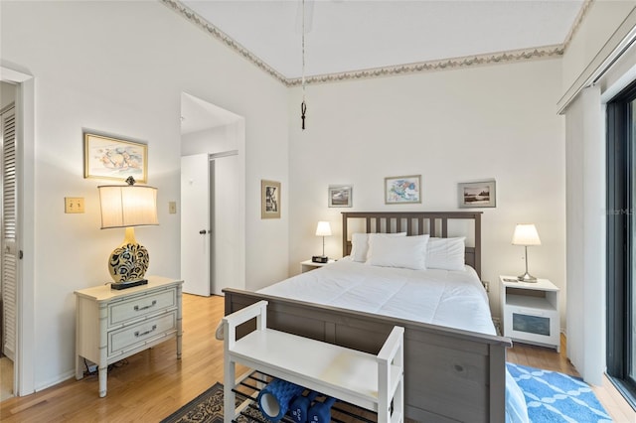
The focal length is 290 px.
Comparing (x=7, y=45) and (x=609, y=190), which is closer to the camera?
(x=7, y=45)

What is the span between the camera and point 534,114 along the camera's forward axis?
122 inches

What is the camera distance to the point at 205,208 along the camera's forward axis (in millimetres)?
4191

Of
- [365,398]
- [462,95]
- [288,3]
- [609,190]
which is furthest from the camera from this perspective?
[462,95]

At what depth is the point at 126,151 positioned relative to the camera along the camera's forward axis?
7.77ft

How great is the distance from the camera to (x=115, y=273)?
6.87 feet

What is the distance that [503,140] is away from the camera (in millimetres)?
3215

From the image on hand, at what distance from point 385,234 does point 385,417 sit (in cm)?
236

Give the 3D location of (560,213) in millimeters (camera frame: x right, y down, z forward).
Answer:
(2523, 26, 3002)

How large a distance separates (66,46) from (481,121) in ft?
12.6

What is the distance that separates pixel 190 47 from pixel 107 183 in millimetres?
1566

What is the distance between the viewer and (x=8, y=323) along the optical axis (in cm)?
219

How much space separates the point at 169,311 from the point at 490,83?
13.1ft

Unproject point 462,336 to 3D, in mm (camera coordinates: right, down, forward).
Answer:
(649, 560, 1298)

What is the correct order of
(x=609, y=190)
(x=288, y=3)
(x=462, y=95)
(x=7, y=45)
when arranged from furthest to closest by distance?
(x=462, y=95) → (x=288, y=3) → (x=609, y=190) → (x=7, y=45)

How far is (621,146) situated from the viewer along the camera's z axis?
82.4 inches

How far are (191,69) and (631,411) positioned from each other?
4275 mm

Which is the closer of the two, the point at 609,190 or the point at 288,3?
the point at 609,190

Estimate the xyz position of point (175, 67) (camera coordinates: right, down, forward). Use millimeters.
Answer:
(-1351, -1369, 2738)

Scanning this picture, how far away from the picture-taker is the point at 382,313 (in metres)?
1.73

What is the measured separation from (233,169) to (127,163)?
174 cm

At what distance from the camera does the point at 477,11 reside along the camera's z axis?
2617 millimetres
